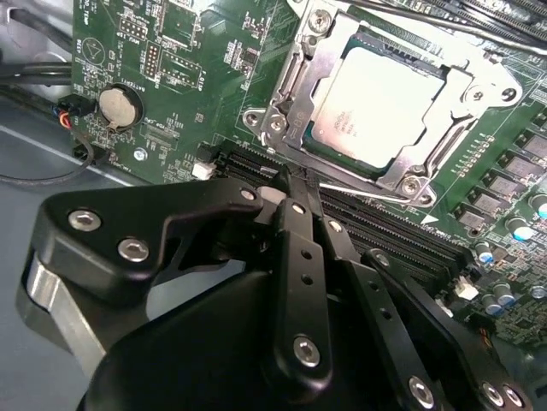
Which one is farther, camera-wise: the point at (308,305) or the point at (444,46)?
The point at (444,46).
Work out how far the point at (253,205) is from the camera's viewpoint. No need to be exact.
11 centimetres.
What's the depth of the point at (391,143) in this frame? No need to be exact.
15 centimetres.
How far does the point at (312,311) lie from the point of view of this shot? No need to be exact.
7 centimetres.
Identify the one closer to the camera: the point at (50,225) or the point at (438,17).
The point at (50,225).
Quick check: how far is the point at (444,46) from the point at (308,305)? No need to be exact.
12 centimetres.
